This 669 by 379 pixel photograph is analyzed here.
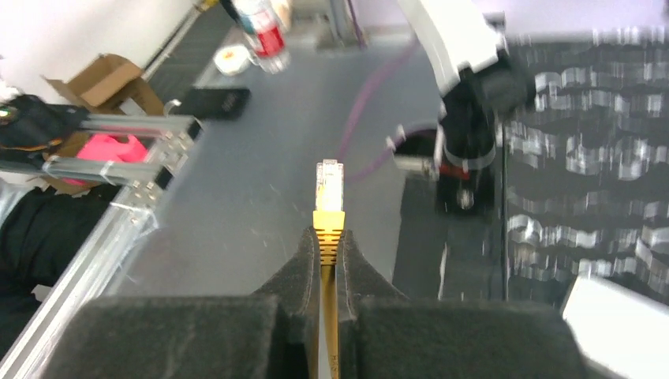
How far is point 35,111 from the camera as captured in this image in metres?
0.57

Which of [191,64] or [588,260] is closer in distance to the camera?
[588,260]

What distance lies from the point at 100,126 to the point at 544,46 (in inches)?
30.77

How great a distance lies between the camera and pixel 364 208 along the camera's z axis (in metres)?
0.45

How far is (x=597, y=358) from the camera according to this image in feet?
0.95

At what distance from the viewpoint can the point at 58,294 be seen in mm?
482

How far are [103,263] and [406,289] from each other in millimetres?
435

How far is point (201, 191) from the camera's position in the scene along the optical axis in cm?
53.6

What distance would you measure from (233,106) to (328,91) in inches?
6.98

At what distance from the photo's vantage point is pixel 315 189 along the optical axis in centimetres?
48.9

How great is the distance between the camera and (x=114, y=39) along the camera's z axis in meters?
1.46

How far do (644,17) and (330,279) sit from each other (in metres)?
0.70

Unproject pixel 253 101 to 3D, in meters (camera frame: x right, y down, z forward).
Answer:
(-0.151, -0.170, 0.634)

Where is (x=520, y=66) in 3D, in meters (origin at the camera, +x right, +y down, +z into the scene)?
(0.189, -0.129, 0.346)

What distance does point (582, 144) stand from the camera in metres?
0.44

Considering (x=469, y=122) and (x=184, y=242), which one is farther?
(x=184, y=242)

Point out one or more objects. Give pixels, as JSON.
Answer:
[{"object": "clear plug", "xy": [329, 183]}, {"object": "yellow cable", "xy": [328, 272]}]
